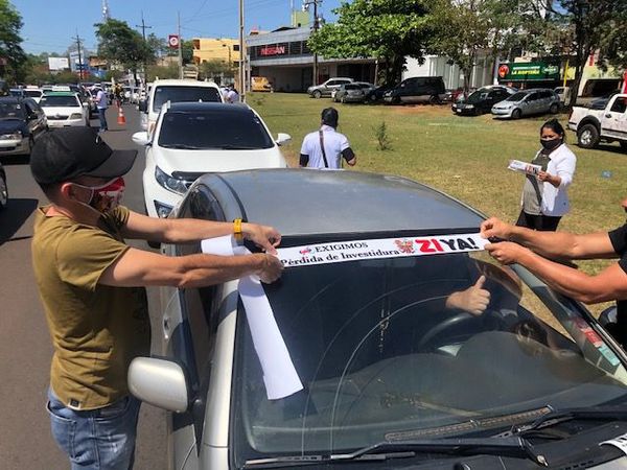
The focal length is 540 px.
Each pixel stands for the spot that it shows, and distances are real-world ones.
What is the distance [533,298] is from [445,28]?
36050 millimetres

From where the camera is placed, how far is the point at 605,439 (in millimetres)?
1699

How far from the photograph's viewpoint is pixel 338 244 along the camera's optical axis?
212 centimetres

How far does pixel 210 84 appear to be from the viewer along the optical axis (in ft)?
43.8

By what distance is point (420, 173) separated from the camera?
1288cm

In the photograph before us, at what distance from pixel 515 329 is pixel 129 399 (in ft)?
5.35

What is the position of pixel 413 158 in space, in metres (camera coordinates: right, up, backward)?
(2.81, 2.17, -15.30)

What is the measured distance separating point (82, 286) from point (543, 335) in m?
1.89

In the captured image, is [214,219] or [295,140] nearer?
[214,219]

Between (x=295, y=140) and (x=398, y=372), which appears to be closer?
(x=398, y=372)

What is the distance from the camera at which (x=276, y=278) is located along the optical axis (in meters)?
2.01

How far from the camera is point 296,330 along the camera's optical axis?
1.96 metres

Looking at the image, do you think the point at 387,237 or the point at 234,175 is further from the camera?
the point at 234,175

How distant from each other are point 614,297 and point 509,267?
460 millimetres

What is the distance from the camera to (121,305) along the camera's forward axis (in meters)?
2.04

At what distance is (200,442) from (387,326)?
0.83 metres

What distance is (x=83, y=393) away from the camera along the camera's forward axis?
2018 mm

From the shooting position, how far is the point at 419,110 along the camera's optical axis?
3503 centimetres

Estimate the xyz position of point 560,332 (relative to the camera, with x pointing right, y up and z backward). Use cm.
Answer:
(110, -44, -243)

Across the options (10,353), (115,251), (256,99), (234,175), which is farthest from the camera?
(256,99)

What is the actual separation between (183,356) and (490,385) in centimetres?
123

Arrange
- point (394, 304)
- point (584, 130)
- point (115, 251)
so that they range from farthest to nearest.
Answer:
point (584, 130) > point (394, 304) > point (115, 251)

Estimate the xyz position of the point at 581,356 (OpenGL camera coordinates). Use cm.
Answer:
(112, -51, -226)
